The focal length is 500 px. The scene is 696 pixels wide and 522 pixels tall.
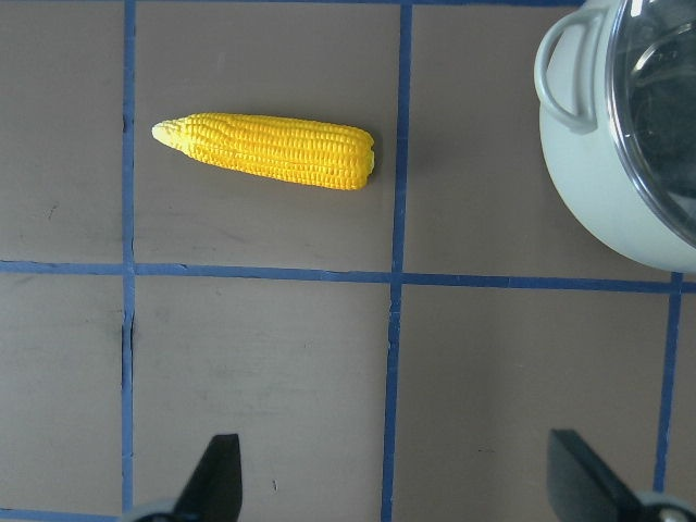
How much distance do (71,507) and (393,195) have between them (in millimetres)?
418

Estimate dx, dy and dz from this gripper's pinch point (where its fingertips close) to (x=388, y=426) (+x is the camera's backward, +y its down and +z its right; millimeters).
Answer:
(-291, 91, 20)

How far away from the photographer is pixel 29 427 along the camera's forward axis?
0.467 meters

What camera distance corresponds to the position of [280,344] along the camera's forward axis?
1.478 ft

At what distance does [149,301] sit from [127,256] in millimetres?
45

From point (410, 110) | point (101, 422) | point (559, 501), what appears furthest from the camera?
point (101, 422)

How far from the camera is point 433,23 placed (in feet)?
1.394

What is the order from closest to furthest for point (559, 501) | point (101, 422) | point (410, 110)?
point (559, 501)
point (410, 110)
point (101, 422)

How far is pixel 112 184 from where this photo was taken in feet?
1.470

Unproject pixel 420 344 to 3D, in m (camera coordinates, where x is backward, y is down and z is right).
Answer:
(-0.445, 0.074, 0.060)

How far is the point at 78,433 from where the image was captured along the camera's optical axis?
465 mm

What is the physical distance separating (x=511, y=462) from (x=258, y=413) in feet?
0.759

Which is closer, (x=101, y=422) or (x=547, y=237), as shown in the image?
(x=547, y=237)

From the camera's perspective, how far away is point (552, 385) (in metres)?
0.442

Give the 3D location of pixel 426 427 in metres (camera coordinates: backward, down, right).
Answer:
(-0.450, 0.150, 0.066)

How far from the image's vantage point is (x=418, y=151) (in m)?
0.434

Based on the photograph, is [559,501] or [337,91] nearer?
[559,501]

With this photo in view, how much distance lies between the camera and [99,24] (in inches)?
17.27

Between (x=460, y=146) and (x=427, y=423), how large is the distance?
24.6 centimetres

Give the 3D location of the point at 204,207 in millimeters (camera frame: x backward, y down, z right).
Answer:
(-446, -47, -131)

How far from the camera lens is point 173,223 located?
0.448m

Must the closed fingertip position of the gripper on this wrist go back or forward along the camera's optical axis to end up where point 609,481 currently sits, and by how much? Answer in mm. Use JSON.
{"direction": "back", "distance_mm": 45}

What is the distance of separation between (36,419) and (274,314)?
24.6 centimetres

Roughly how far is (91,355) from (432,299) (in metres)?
0.313

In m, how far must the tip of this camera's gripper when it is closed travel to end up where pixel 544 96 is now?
0.241

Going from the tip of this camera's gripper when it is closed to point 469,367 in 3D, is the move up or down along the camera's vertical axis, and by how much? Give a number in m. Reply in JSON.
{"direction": "down", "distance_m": 0.036}
